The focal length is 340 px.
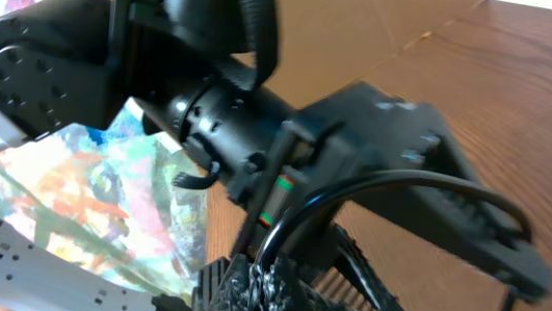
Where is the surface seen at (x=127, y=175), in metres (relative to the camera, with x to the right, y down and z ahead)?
(-0.421, 0.056, 0.924)

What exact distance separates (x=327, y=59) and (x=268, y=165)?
0.75 meters

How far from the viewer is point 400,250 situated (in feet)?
1.53

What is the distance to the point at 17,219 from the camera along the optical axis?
3.070 ft

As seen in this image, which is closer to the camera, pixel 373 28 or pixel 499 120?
pixel 499 120

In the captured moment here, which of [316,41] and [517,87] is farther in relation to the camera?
[316,41]

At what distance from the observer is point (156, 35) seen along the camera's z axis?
0.568 feet

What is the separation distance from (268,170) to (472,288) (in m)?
0.37

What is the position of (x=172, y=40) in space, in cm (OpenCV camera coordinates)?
(-5.4, -6.0, 17.2)

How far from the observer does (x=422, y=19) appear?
2.655 feet

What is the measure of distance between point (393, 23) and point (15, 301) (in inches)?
33.48

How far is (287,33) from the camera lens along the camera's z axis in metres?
0.79

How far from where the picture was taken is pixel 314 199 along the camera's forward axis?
101 millimetres

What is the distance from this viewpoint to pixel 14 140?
174mm

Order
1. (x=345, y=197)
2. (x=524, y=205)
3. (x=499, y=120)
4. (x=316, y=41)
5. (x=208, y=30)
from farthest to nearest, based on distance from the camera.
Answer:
(x=316, y=41)
(x=499, y=120)
(x=524, y=205)
(x=208, y=30)
(x=345, y=197)

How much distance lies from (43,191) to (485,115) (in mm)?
1066

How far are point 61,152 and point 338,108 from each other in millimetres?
935

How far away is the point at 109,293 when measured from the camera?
34.9 centimetres

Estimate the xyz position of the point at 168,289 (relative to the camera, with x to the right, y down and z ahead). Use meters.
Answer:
(-0.386, 0.483, 1.177)

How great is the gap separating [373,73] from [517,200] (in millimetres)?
483

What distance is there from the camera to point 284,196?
130 millimetres

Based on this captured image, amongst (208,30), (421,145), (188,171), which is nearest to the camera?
(421,145)

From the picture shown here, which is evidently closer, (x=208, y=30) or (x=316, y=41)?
(x=208, y=30)
